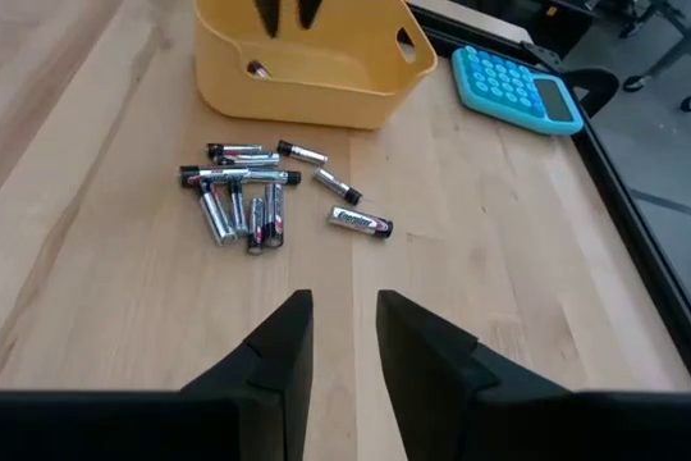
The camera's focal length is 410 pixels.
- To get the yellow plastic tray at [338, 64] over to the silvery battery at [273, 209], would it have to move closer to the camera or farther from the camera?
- closer
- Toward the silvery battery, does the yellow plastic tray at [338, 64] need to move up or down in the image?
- down
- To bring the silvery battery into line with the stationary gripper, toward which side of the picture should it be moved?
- right
